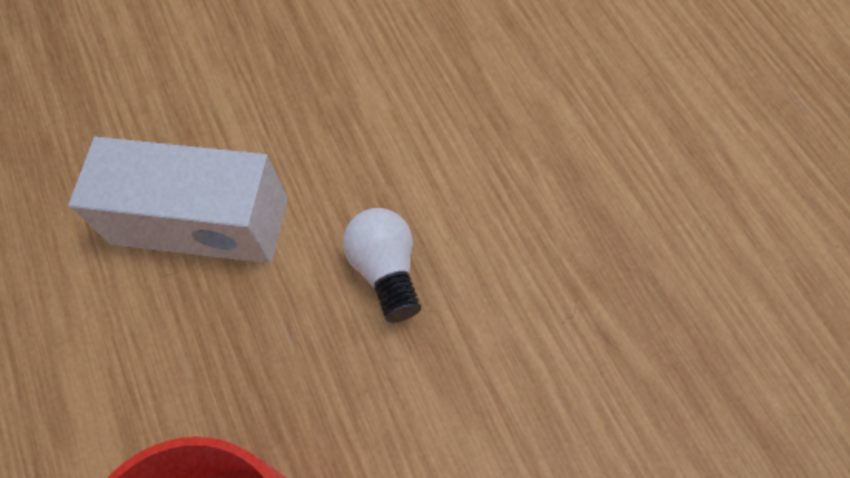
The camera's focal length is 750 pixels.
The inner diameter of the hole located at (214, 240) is 0.7 inches.
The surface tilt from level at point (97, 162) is 0°.
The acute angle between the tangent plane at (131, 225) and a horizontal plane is 90°.
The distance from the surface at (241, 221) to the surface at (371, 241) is 1.8 inches.
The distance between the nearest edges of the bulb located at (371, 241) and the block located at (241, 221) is 1.1 inches.
